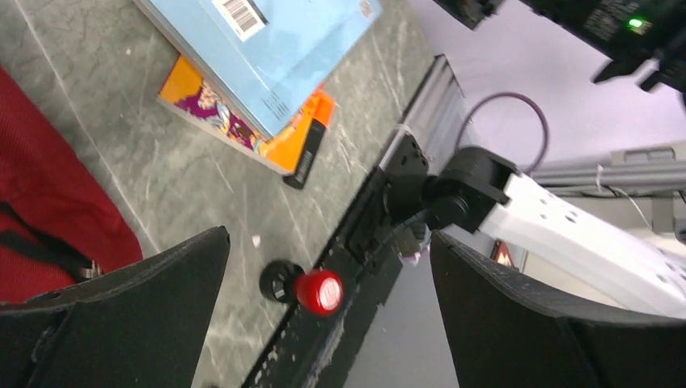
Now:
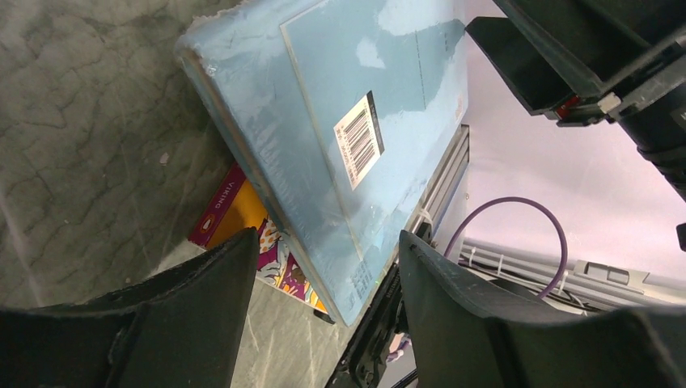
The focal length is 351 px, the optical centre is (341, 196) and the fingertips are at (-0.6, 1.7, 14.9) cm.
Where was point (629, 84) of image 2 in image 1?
out of view
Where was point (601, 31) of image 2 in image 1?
out of view
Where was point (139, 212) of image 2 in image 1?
[120, 79]
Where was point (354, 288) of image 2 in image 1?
[270, 110]
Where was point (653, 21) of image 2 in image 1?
out of view
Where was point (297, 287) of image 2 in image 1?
[242, 138]
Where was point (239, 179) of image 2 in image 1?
[177, 60]
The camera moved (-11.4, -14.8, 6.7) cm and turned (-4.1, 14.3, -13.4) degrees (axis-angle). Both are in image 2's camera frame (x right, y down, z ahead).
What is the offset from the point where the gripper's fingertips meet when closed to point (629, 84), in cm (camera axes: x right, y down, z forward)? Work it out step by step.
In image 1: out of view, so can't triangulate
Estimated depth ≈ 17.7 cm
Right of the camera ≈ 14.8 cm
Down from the camera ≈ -5.7 cm
From the fingertips = (right, down, depth) - fingertips = (14.8, -5.7, 17.7) - (-0.6, 1.7, 14.9) = (15.4, -7.4, 2.8) cm
Between the fingers? no
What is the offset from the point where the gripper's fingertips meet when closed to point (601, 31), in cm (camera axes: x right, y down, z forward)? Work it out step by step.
In image 1: out of view, so can't triangulate
Estimated depth ≈ 15.8 cm
Right of the camera ≈ 11.9 cm
Down from the camera ≈ -7.6 cm
From the fingertips = (right, down, depth) - fingertips = (11.9, -7.6, 15.8) - (-0.6, 1.7, 14.9) = (12.5, -9.3, 0.9) cm
Between the fingers? no
